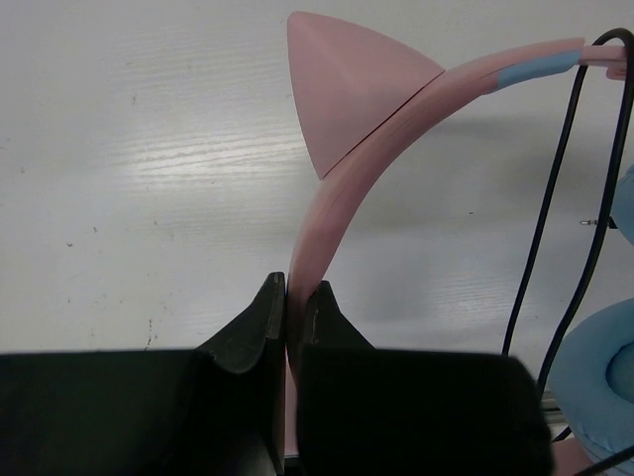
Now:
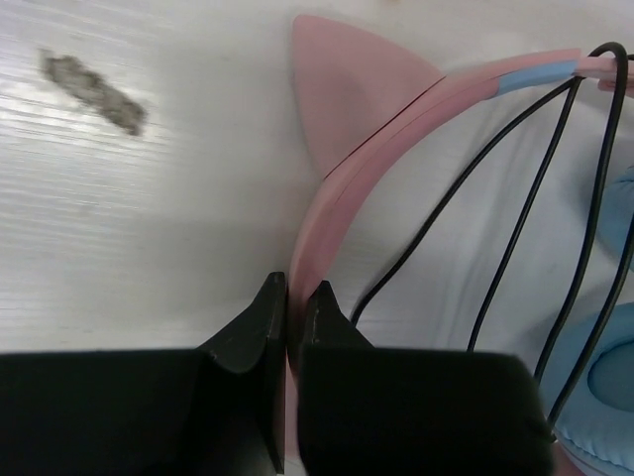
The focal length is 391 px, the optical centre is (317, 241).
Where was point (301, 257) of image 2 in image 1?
moved
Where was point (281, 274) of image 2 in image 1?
on the gripper
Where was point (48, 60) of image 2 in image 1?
out of view
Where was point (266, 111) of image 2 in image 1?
out of view
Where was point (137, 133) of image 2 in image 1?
out of view
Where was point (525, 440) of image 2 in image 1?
on the gripper
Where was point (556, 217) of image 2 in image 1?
out of view
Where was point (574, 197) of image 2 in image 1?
out of view
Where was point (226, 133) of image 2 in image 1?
out of view
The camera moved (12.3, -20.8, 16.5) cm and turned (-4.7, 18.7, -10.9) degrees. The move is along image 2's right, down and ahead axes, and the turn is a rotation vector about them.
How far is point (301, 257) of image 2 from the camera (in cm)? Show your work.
Same point in image 1: it moved, so can't triangulate
Depth ≈ 12.4 cm
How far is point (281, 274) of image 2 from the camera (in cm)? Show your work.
Same point in image 1: it moves with the camera, so can't triangulate
Depth ≈ 13.7 cm
